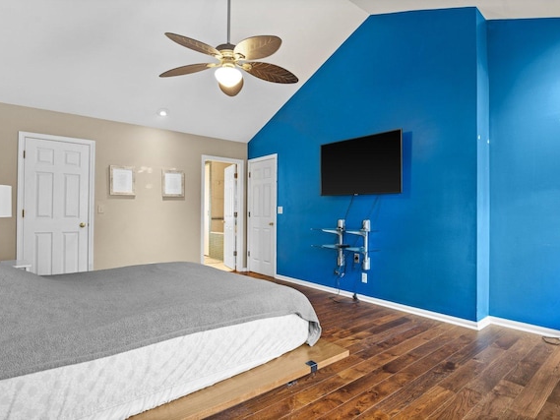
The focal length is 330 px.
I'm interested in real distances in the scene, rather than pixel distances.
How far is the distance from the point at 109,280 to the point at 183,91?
9.59ft

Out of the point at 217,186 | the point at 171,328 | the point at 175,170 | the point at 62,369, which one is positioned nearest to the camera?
the point at 62,369

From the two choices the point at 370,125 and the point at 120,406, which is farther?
the point at 370,125

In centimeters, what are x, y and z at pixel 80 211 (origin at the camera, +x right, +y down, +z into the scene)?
(-264, 3, 447)

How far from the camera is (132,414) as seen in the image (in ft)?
5.34

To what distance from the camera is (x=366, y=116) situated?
412 centimetres

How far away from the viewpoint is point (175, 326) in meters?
1.74

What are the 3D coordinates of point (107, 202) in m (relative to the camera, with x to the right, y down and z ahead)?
(-2.38, -0.11, 4.68)

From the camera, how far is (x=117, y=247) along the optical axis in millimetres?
4733

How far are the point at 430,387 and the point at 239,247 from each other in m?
4.27

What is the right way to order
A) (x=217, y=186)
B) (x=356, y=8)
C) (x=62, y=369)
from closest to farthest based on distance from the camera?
(x=62, y=369) < (x=356, y=8) < (x=217, y=186)

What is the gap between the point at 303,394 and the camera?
2.00 m

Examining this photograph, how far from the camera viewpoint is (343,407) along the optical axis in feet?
6.15

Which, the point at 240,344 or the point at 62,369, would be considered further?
the point at 240,344

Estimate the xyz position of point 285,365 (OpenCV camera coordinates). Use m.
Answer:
(0.04, 1.00, 2.16)

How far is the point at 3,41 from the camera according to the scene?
10.9 feet

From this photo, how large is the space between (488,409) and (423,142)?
2.55 metres

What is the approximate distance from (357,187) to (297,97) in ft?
6.26

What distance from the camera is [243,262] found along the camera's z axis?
6014mm

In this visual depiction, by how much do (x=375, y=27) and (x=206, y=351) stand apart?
158 inches

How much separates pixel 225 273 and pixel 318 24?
3.15 meters

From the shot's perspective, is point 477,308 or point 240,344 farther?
point 477,308

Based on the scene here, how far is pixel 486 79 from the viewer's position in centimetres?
333
